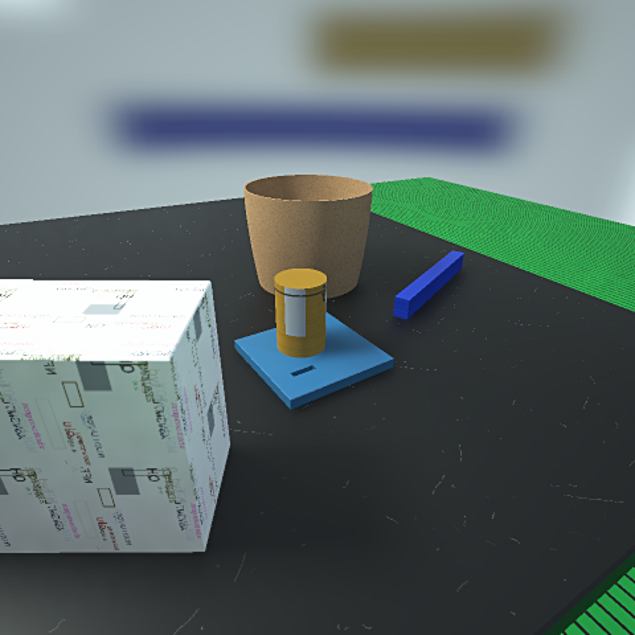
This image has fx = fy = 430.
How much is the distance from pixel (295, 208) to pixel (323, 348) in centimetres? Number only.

15

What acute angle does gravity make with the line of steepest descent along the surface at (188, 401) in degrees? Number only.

0

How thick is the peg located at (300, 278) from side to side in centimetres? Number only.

4

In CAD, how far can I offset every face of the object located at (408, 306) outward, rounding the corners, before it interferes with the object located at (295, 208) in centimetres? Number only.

7

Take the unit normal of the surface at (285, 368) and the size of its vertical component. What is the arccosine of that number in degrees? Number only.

1

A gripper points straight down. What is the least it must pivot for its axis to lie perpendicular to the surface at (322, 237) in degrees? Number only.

86

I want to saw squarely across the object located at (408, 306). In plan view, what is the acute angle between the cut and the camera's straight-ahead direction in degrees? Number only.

55

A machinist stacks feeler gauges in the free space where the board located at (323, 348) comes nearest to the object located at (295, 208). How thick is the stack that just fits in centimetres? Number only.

5

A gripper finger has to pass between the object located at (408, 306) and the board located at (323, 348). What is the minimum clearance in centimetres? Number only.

7

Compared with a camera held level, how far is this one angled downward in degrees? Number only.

28

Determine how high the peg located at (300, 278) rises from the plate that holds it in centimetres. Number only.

7

